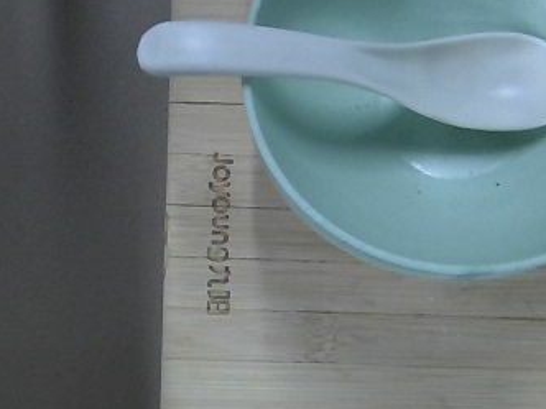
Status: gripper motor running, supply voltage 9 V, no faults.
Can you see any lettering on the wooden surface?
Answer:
Yes, there is lettering marked on the wood.
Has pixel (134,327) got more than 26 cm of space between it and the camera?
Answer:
Yes
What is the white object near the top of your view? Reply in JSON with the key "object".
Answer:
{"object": "spoon"}
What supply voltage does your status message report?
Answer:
The reported supply voltage is 9 V.
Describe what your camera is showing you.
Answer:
I see a pale green bowl with a white spoon lying across it, on a light wooden board made of strips. Some lettering is marked on the board, to the left of the bowl. A plain dark grey surface runs down the left side of the view.
